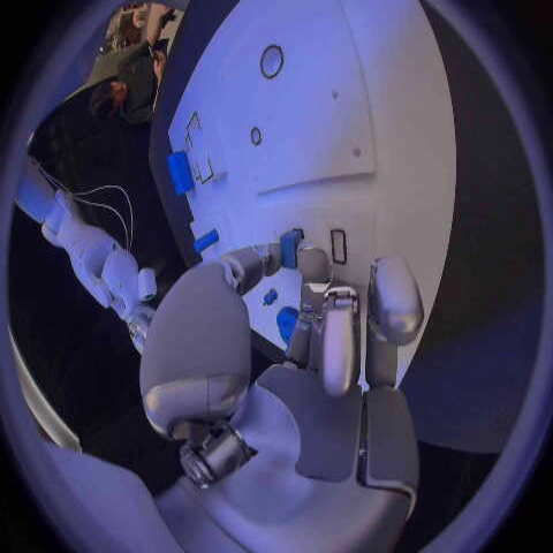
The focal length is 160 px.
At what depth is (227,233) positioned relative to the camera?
0.220 meters

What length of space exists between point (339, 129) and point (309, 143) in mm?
22

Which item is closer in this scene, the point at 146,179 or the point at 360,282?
the point at 360,282

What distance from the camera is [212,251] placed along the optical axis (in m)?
0.274

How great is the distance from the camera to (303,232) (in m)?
0.132

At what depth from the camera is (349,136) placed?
0.074 metres

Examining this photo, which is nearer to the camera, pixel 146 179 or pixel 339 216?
pixel 339 216

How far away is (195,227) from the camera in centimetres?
29.3

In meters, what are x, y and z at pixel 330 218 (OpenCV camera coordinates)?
(0.037, -0.035, 0.111)

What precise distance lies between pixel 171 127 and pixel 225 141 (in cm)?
19.9

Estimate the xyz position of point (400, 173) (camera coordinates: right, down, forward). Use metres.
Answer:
(0.071, -0.049, 0.069)

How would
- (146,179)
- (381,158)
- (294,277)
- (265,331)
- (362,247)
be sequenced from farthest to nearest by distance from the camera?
1. (146,179)
2. (265,331)
3. (294,277)
4. (362,247)
5. (381,158)

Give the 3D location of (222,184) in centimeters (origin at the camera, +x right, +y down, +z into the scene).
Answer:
(-7.3, -9.4, 18.1)

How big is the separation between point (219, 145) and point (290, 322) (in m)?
0.191

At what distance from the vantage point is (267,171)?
123 mm

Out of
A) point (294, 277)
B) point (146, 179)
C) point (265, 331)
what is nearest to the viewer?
point (294, 277)

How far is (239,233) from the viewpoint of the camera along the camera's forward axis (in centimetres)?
20.4

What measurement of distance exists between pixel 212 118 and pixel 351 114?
144 mm

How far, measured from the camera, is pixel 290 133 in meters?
0.094

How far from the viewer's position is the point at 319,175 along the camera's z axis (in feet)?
0.321

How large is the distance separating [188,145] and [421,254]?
284mm

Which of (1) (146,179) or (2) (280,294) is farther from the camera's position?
(1) (146,179)

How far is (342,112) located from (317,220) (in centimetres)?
6.6
